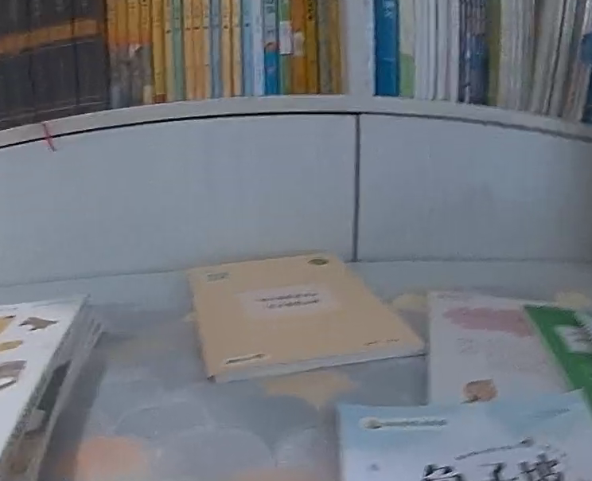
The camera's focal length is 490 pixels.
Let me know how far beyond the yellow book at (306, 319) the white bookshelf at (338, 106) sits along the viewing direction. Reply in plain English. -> About 11.8 centimeters further away.
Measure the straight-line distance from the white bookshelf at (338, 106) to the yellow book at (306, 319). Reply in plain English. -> ~24.4 centimeters
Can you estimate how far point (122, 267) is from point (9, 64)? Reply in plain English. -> 27.7 centimeters
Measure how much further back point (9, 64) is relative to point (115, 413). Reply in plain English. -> My estimate is 18.0 centimeters.
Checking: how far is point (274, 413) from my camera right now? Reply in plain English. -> About 28.3 centimeters from the camera.
